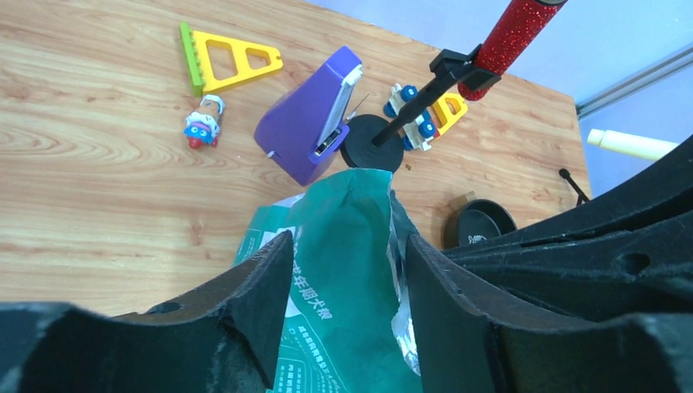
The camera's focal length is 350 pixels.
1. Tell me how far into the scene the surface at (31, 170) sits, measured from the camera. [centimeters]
39.0cm.
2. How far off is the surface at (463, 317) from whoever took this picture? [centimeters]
7.1cm.
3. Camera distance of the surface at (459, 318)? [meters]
0.072m.
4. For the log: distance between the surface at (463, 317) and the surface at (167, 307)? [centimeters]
6.2cm.
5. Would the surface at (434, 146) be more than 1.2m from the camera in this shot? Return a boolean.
False
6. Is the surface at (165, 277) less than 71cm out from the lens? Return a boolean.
True
